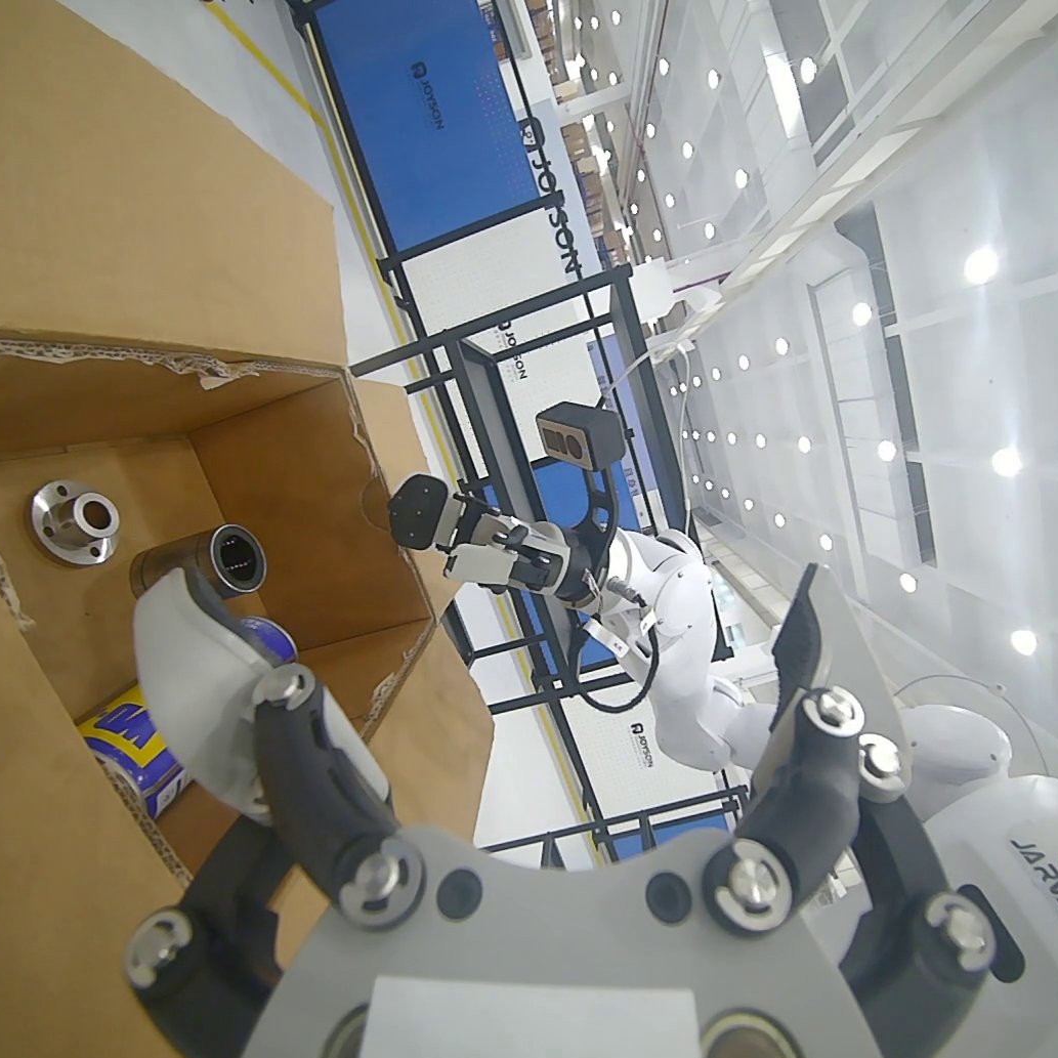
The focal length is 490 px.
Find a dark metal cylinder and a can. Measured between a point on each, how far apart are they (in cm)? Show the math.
Dark metal cylinder: pixel (210, 550), depth ≈ 31.7 cm
Can: pixel (119, 733), depth ≈ 24.2 cm
Gap across the image ≈ 9.6 cm
Depth gap = 31.7 - 24.2 = 7.5 cm
Total distance = √(gap across the image² + depth gap²) = √(9.6² + 7.5²) = 12.2 cm
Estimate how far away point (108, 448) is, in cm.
32.8
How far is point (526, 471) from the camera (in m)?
1.31
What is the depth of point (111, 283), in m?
0.19
